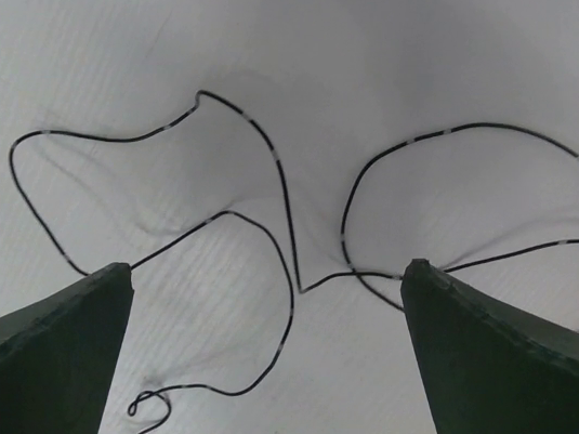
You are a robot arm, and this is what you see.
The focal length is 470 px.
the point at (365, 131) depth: 6.9 inches
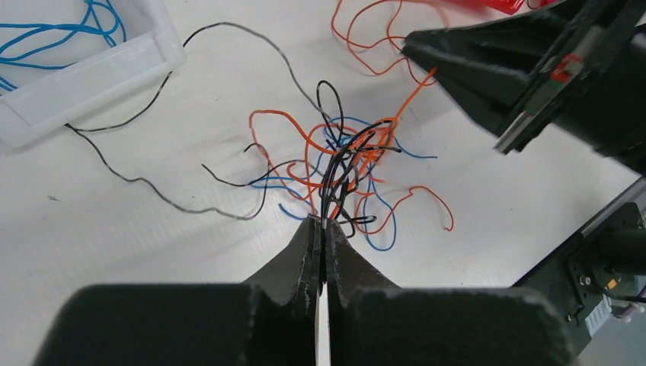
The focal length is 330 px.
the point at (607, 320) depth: 18.0 inches
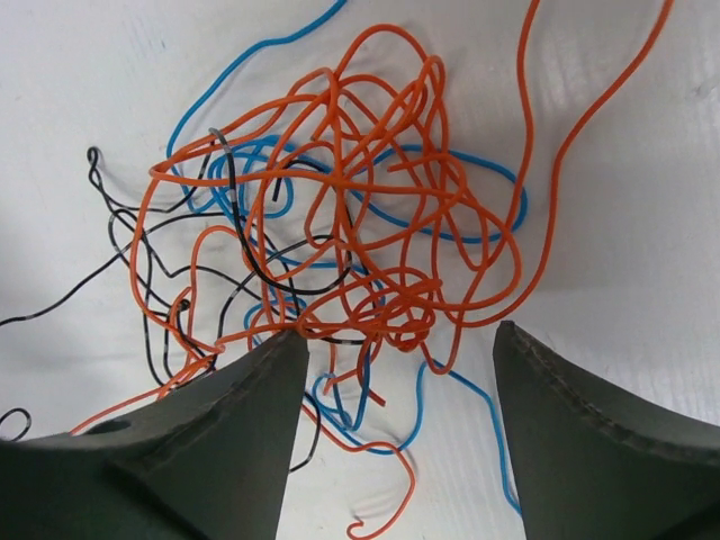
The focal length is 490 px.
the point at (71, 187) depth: 9.8 inches
